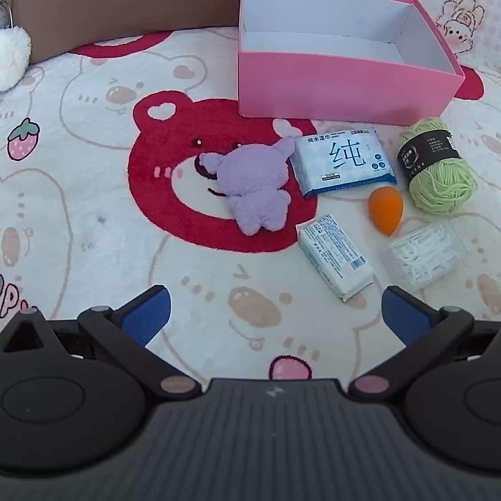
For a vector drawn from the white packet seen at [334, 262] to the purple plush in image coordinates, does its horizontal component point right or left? left
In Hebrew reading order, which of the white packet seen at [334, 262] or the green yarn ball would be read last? the white packet
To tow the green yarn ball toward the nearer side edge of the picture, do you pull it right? yes
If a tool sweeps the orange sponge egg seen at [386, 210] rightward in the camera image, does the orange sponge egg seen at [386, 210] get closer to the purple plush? no
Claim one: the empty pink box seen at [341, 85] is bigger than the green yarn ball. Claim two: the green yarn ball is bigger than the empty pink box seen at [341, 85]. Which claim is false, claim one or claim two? claim two
